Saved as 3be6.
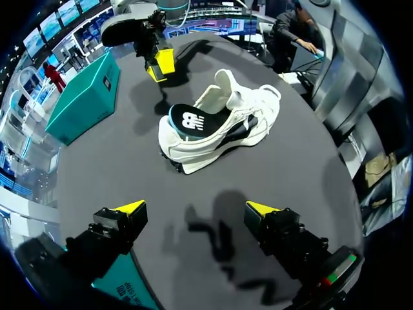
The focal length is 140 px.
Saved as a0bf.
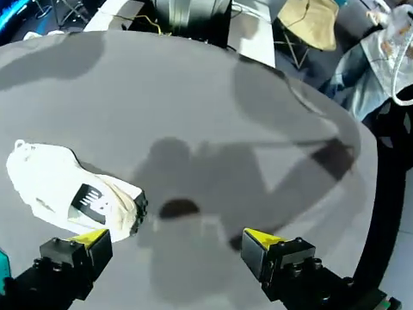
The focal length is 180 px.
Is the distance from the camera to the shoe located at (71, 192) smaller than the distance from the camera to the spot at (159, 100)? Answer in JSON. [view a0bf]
{"value": true}

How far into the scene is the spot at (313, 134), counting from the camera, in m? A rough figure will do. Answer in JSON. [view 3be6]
{"value_m": 0.28}

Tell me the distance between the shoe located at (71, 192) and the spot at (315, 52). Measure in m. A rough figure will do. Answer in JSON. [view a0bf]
{"value_m": 2.43}

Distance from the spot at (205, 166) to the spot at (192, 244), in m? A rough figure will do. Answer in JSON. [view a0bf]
{"value_m": 0.14}

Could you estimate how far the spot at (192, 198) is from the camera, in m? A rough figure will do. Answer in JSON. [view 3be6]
{"value_m": 0.26}

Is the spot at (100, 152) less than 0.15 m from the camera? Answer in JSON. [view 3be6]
{"value": false}

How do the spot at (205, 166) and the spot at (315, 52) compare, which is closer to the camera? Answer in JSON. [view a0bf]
{"value": "spot at (205, 166)"}

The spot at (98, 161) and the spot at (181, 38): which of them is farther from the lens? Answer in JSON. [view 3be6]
{"value": "spot at (181, 38)"}

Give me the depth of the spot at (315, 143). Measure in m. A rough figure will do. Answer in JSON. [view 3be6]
{"value_m": 0.27}

